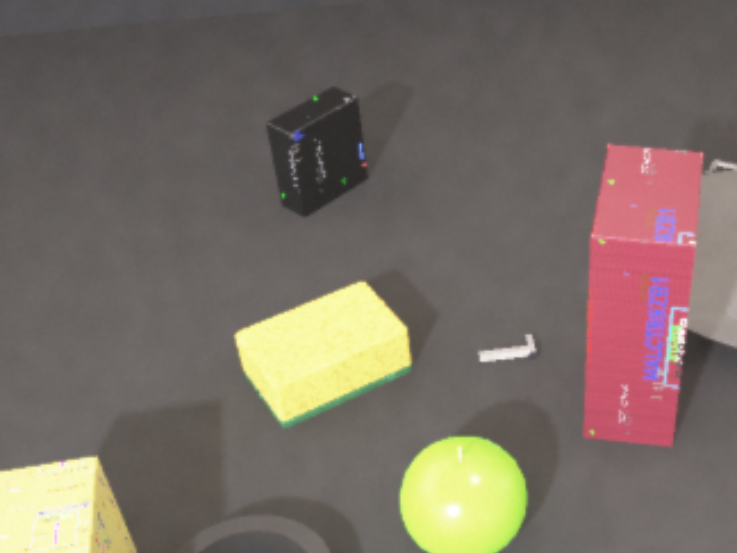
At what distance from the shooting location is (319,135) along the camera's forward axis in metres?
0.915

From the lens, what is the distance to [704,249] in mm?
856

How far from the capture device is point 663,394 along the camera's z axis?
26.78 inches

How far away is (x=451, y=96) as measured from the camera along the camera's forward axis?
1.072 m

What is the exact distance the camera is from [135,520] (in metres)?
0.715

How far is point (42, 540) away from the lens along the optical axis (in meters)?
0.596
